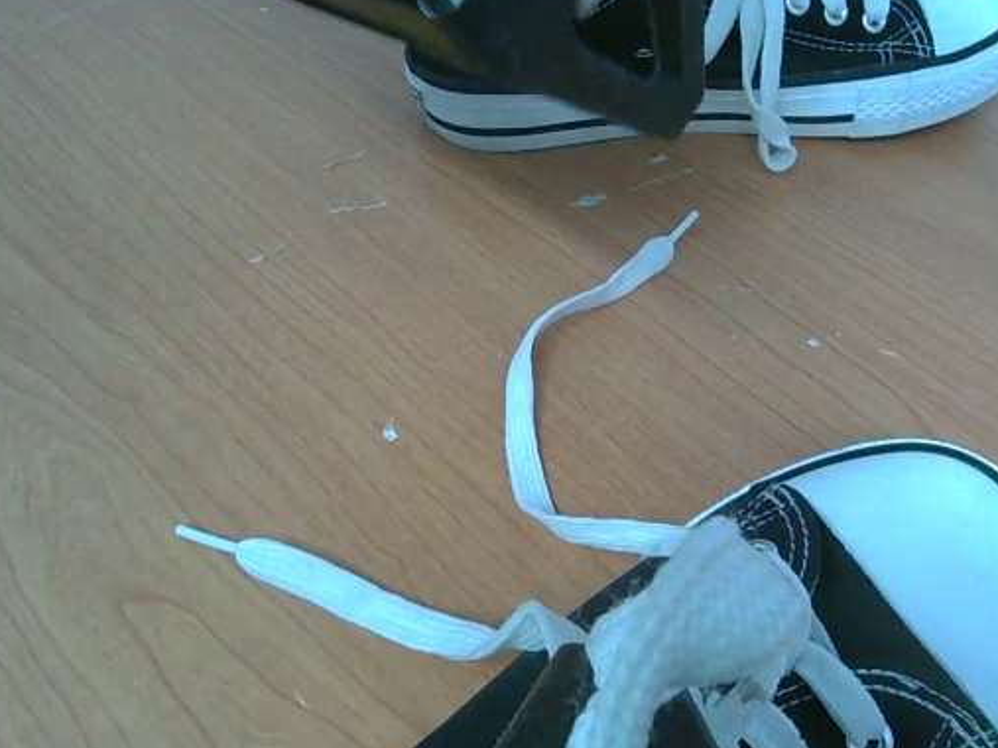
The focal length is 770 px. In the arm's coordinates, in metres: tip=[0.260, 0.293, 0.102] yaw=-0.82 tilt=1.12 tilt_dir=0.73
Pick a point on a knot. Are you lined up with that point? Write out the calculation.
Knot: at (721, 615)
Where the gripper would land if lowered straight down: (615, 688)
Offset right in the picture ≈ 0.012 m
Offset up in the picture ≈ 0.005 m
Picture right, in the arm's axes = (cos(yaw), sin(yaw)) = (cos(-0.82), sin(-0.82)) = (0.682, -0.731)
Picture up, in the arm's axes = (-sin(yaw), cos(yaw)) = (0.731, 0.682)
Move = offset right × picture right + offset up × picture up = 0.012 × (0.682, -0.731) + 0.005 × (0.731, 0.682) = (0.012, -0.005) m
New position = tip + move = (0.260, 0.293) + (0.012, -0.005) = (0.272, 0.288) m
Length of the move = √(0.012² + (-0.005)²) = 0.013 m
Lined up (within 0.02 m)? 0.013 < 0.02, so yes
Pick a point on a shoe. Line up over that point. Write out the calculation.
Shoe: at (827, 54)
Where the gripper would land if lowered straight down: (615, 688)
Offset right in the picture ≈ 0.081 m
Offset up in the picture ≈ 0.263 m
Picture right, in the arm's axes = (cos(yaw), sin(yaw)) = (cos(-0.82), sin(-0.82)) = (0.682, -0.731)
Picture up, in the arm's axes = (-sin(yaw), cos(yaw)) = (0.731, 0.682)
Move = offset right × picture right + offset up × picture up = 0.081 × (0.682, -0.731) + 0.263 × (0.731, 0.682) = (0.247, 0.120) m
New position = tip + move = (0.260, 0.293) + (0.247, 0.120) = (0.507, 0.413) m
Length of the move = √(0.247² + 0.120²) = 0.275 m
Already lined up (within 0.02 m)? 0.275 ≥ 0.02, so no
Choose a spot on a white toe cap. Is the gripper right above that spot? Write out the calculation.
White toe cap: at (967, 12)
Where the gripper would land if lowered straight down: (615, 688)
Offset right in the picture ≈ 0.139 m
Offset up in the picture ≈ 0.287 m
Picture right, in the arm's axes = (cos(yaw), sin(yaw)) = (cos(-0.82), sin(-0.82)) = (0.682, -0.731)
Picture up, in the arm's axes = (-sin(yaw), cos(yaw)) = (0.731, 0.682)
Move = offset right × picture right + offset up × picture up = 0.139 × (0.682, -0.731) + 0.287 × (0.731, 0.682) = (0.305, 0.094) m
New position = tip + move = (0.260, 0.293) + (0.305, 0.094) = (0.565, 0.387) m
Length of the move = √(0.305² + 0.094²) = 0.319 m
Lined up (within 0.02 m)? 0.319 ≥ 0.02, so no
